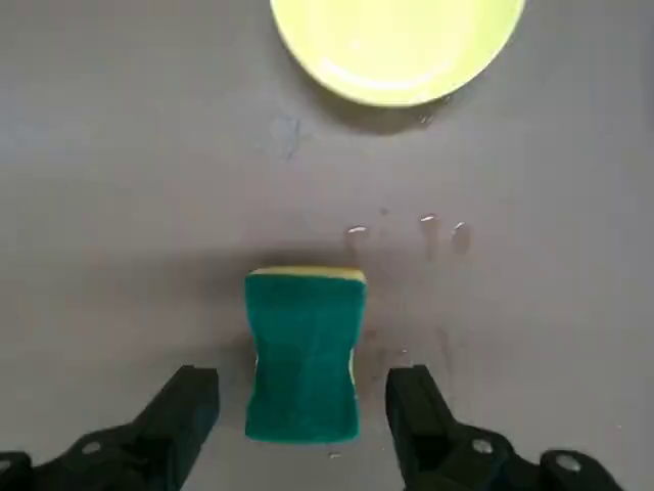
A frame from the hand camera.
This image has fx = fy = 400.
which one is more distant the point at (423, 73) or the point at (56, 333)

The point at (56, 333).

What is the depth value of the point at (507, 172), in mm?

236 mm.

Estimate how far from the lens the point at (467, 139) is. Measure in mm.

234 mm.

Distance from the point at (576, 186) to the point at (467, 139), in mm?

73 mm.

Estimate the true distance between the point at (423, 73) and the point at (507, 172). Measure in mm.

77 mm.

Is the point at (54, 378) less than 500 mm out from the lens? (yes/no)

Yes.

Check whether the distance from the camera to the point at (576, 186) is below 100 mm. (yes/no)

No.

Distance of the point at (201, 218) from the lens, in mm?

243 mm.

